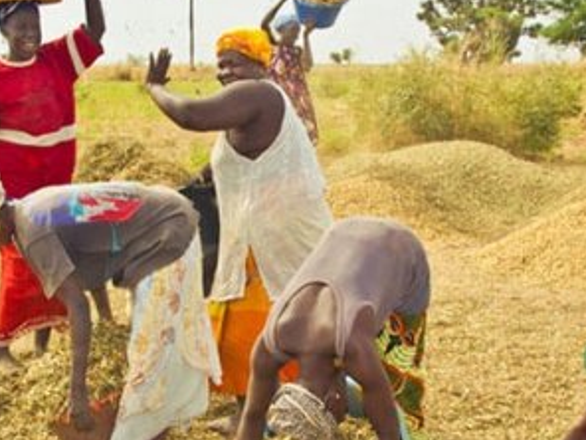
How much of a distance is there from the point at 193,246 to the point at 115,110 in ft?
49.6

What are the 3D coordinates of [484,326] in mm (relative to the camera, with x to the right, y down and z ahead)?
(930, 516, 5841)

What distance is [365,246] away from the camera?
3129 mm

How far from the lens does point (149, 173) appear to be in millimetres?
9322

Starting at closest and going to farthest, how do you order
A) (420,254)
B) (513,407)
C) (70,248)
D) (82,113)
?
(420,254), (70,248), (513,407), (82,113)

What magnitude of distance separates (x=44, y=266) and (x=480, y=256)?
14.3 feet

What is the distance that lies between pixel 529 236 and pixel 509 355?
229 cm

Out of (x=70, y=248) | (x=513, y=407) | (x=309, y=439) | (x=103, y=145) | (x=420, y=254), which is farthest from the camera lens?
(x=103, y=145)

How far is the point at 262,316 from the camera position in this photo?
4.04 meters

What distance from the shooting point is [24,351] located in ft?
16.6

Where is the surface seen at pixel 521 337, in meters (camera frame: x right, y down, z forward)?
(1.07, 0.55, 5.61)

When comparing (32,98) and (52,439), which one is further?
(32,98)

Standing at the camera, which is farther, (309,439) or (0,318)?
(0,318)

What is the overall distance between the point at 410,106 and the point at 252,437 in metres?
9.20

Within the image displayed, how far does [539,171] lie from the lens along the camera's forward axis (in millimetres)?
9794

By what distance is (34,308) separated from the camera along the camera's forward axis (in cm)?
466

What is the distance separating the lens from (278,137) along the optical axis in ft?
12.7

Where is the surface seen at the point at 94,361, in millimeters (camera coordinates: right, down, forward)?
(-648, 461, 3902)

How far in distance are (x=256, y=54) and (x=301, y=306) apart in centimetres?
125

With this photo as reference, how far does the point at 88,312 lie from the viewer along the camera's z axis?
361 centimetres

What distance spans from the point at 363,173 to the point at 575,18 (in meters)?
28.0

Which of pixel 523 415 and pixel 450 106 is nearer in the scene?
pixel 523 415

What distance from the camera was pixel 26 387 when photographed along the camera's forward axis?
4111 mm
